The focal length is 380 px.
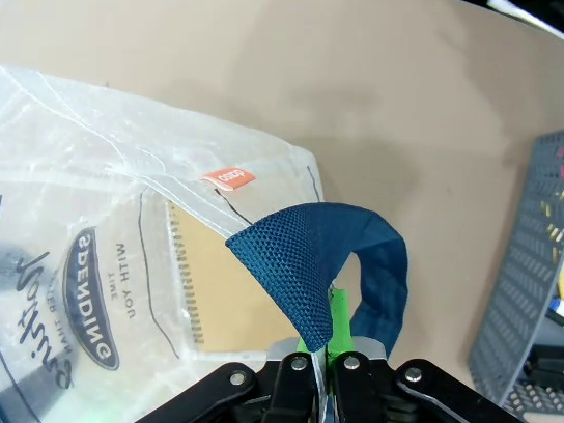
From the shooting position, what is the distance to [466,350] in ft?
1.207

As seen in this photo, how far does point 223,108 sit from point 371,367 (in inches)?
14.77

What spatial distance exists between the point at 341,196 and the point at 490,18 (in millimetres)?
268

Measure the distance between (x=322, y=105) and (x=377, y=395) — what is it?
0.350 meters

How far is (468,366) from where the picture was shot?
0.368 meters

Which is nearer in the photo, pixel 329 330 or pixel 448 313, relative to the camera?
pixel 329 330

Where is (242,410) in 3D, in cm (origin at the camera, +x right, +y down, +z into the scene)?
(-1.1, 5.2, 9.0)

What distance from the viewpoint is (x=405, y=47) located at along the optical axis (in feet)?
1.200

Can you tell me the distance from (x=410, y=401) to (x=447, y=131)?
33.5cm

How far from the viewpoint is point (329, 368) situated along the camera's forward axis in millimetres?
109

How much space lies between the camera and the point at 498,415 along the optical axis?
0.071 metres

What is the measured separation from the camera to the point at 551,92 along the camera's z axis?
1.065ft

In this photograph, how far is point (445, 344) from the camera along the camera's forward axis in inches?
14.73

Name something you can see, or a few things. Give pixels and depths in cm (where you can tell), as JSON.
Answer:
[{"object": "brown spiral notebook", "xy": [235, 285]}, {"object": "navy strap handle", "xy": [308, 264], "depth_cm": 12.1}, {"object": "small orange tag", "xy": [227, 177]}]

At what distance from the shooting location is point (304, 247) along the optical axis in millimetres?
124

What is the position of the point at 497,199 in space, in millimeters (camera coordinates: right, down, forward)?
(225, -14, 352)

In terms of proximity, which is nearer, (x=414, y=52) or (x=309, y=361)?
(x=309, y=361)

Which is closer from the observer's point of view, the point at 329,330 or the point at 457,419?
the point at 457,419
